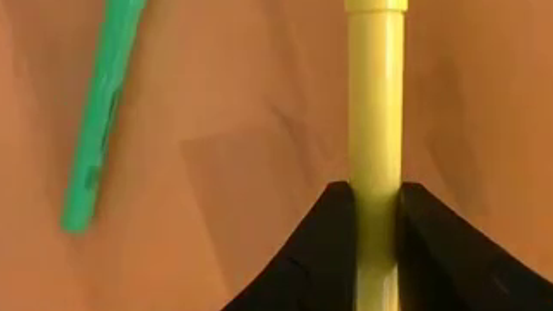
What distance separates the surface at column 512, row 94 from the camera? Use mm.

about 159 mm

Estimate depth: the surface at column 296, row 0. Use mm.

about 166 mm

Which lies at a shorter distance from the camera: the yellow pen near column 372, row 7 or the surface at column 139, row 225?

the yellow pen near column 372, row 7

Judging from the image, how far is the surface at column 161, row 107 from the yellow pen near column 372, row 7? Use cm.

about 10.4 cm

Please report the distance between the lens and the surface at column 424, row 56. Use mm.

about 161 mm

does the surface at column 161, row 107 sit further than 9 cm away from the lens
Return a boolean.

true

